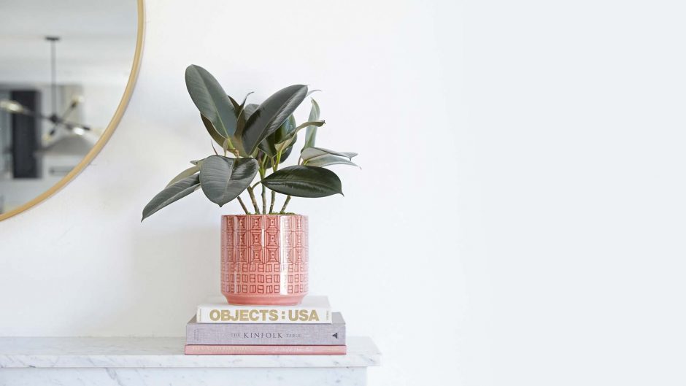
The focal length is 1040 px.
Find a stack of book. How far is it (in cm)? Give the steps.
Location: (267, 329)
Opposite edges: (187, 330), (344, 327)
Span in the image = √((344 − 187)² + (330 − 327)²) = 157 px
True span ≈ 28.3 cm
Depth = focal length × true span ÷ span in the image = 1040 × 28.3 ÷ 157 = 187.5 cm
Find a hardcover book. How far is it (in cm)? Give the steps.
Location: (263, 350)
Opposite edges: (184, 350), (344, 350)
Span in the image = 344 − 184 = 160 px
True span ≈ 28.7 cm
Depth = focal length × true span ÷ span in the image = 1040 × 28.7 ÷ 160 = 186.6 cm
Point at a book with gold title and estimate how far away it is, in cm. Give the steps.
Location: (267, 313)
Opposite edges: (197, 313), (330, 311)
Span in the image = √((330 − 197)² + (313 − 311)²) = 133 px
True span ≈ 23.9 cm
Depth = focal length × true span ÷ span in the image = 1040 × 23.9 ÷ 133 = 186.9 cm
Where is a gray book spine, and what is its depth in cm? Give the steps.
Location: (268, 333)
Opposite edges: (186, 334), (344, 333)
Span in the image = √((344 − 186)² + (334 − 333)²) = 158 px
True span ≈ 28.3 cm
Depth = focal length × true span ÷ span in the image = 1040 × 28.3 ÷ 158 = 186.3 cm
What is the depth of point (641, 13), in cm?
222.1
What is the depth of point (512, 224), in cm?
217.3
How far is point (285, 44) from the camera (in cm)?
216.8
